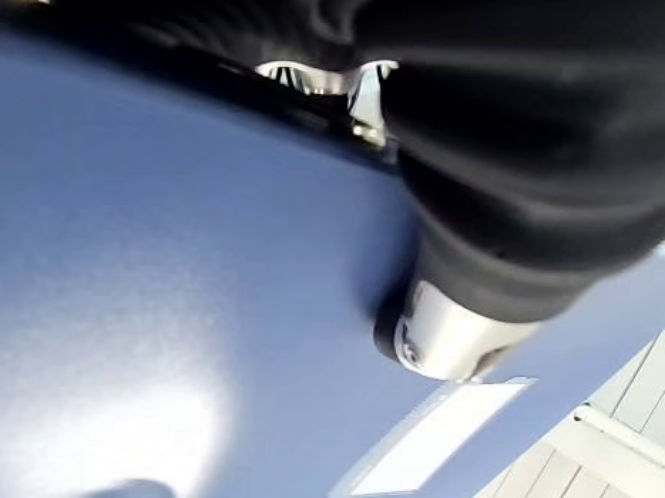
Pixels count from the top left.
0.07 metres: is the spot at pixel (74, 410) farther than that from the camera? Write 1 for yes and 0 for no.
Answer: 1
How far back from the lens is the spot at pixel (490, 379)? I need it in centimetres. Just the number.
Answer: 15.3
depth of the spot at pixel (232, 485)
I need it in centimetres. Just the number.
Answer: 13.5
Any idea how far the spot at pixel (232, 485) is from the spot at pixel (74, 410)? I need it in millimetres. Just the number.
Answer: 67
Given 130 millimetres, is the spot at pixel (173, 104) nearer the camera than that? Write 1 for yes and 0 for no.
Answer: 1
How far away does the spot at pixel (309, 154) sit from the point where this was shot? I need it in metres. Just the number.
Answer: 0.076
